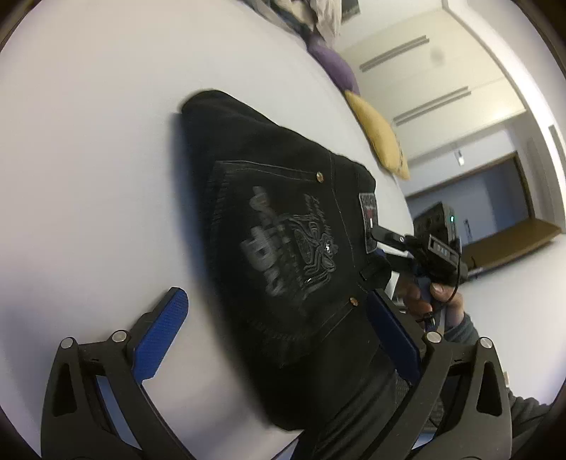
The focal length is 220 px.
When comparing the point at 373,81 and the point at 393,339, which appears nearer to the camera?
the point at 393,339

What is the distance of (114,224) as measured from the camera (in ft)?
0.286

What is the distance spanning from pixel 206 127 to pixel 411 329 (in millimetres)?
157

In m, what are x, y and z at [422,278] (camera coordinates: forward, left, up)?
(0.234, -0.185, -0.058)

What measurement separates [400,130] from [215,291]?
8.795 feet

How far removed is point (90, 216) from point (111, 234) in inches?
0.61

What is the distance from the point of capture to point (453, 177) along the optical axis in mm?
1992

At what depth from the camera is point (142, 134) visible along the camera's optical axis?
110mm

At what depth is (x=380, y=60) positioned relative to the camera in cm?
174.0

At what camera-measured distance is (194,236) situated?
0.125 meters

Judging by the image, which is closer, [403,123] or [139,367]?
[139,367]

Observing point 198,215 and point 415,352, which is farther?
point 198,215

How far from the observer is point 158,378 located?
0.079 meters

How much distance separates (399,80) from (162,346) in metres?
2.846

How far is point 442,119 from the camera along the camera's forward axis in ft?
5.617

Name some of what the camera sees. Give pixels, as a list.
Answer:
- white bed [88,141]
- purple cushion [336,63]
- yellow cushion [378,138]
- black pants [283,219]

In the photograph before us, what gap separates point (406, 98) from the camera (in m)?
1.826

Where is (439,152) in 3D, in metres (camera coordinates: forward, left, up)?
(1.944, -1.909, 0.956)
